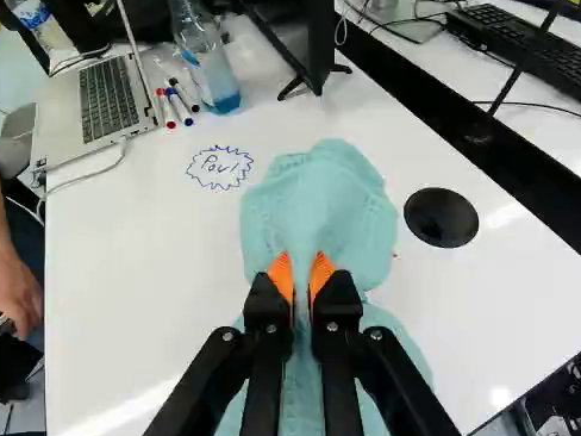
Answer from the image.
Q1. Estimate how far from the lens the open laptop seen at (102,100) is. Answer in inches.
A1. 22.8

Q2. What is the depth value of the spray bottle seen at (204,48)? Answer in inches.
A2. 17.1

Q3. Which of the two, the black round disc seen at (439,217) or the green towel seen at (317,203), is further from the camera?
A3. black round disc

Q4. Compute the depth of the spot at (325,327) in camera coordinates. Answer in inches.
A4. 5.1

